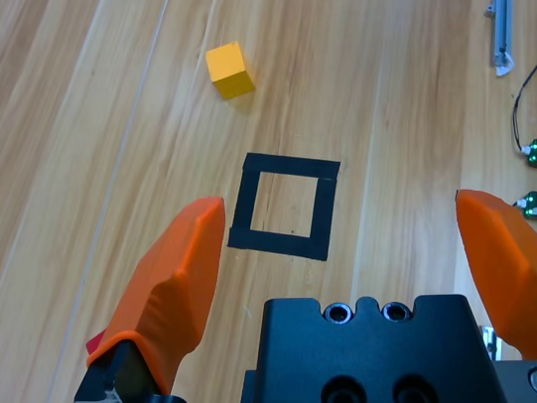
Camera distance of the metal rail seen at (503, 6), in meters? About 0.409 m.
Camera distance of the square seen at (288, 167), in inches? About 16.1 in.
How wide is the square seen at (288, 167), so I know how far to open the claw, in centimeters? About 10.0 cm.
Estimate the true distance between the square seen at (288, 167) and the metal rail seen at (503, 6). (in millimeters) About 284 mm.
